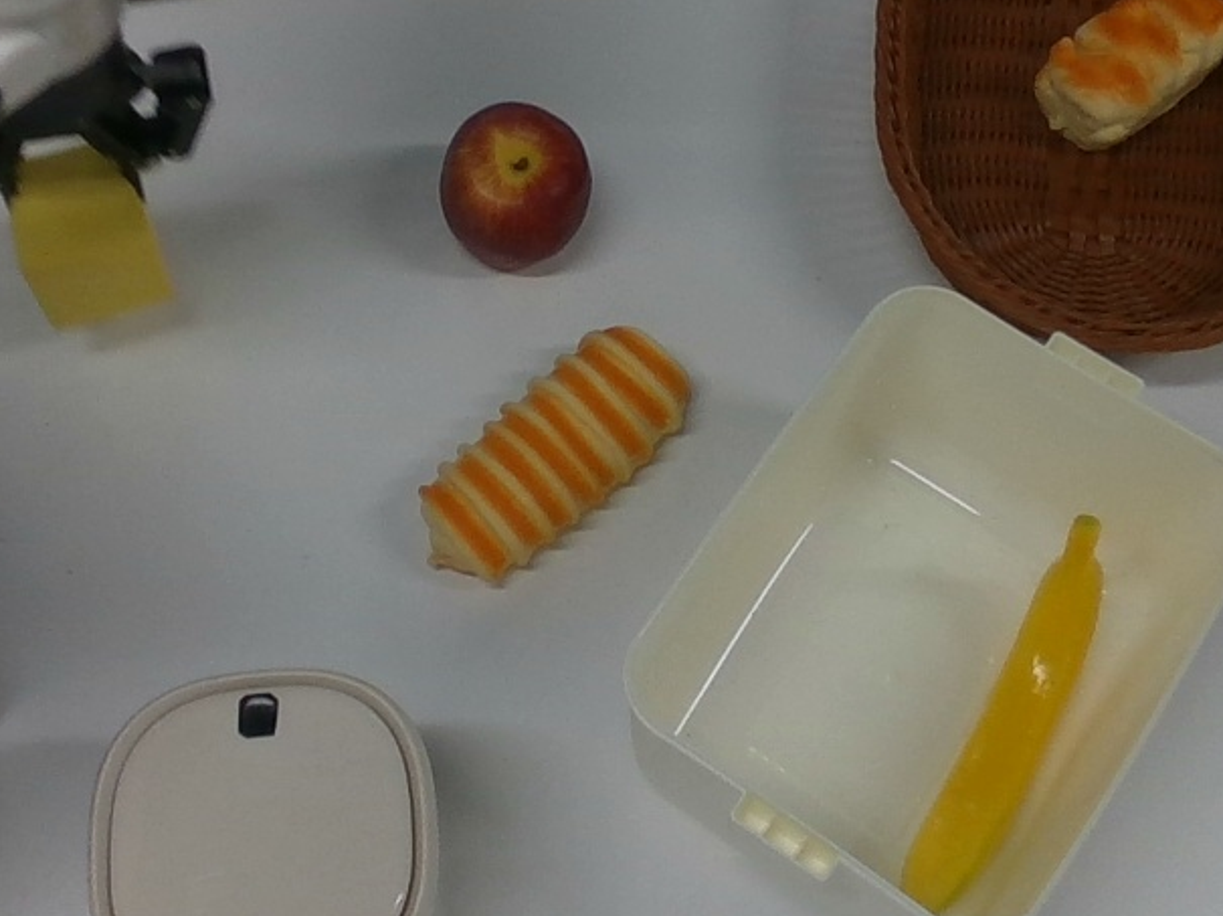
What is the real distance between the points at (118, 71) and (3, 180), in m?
0.115
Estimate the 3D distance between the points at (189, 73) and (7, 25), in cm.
14.5
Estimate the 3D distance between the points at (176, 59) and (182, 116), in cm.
2.6
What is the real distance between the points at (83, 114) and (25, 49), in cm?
8.3
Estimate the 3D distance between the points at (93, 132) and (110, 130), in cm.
1.0
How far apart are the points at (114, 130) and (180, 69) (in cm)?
4.1
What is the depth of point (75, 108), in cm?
72.8
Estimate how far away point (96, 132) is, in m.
0.780
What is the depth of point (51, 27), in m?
0.655
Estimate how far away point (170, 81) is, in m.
0.783
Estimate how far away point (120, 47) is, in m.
0.732
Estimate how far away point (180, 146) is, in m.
0.824
